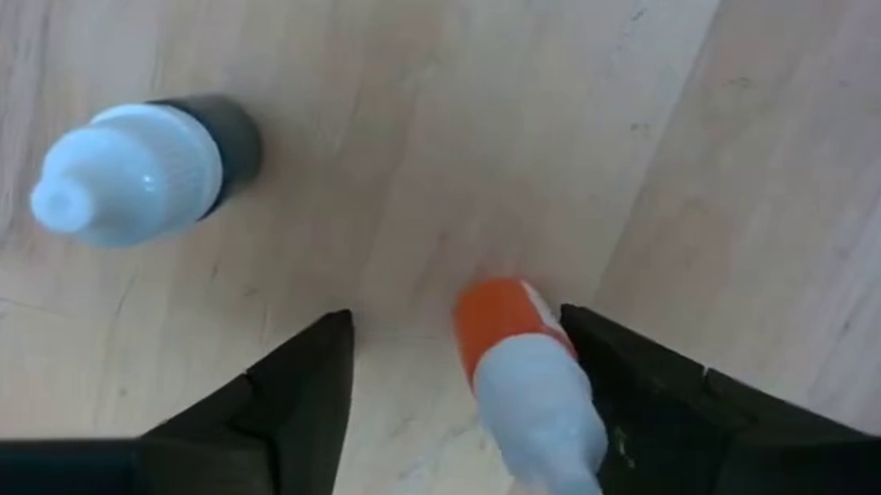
Of the small orange bottle seen at (504, 336) or the dark bottle seen at (148, 177), which one would someone be wrong to call the one on the right in this photo? The dark bottle
Would lifting the dark bottle seen at (148, 177) straight up in the picture leave it on the right side of the image? No
